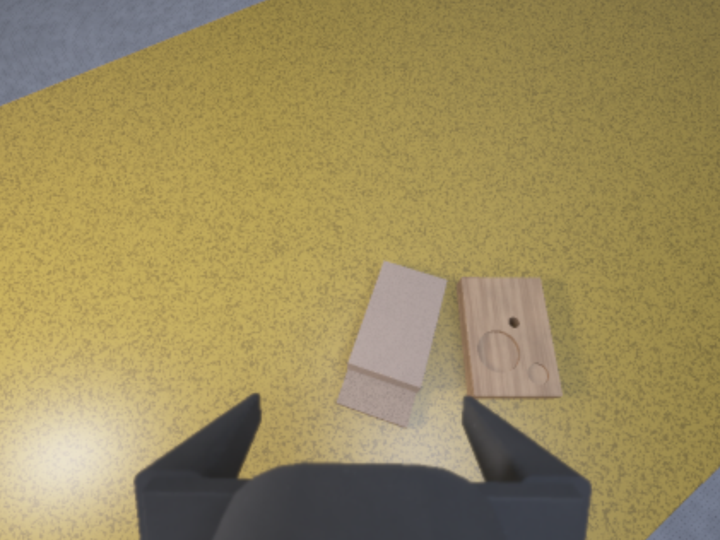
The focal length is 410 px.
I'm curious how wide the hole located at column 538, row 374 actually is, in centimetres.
2.2

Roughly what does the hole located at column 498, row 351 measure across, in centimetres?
4.6

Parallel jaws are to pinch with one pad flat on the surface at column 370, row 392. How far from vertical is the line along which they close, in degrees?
0

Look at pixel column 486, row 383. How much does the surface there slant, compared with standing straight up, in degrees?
90

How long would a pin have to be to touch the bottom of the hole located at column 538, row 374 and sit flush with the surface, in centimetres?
0.4

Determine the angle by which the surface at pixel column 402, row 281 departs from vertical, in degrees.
81

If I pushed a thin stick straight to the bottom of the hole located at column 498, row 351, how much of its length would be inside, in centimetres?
0.6

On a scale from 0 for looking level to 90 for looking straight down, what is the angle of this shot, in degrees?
66

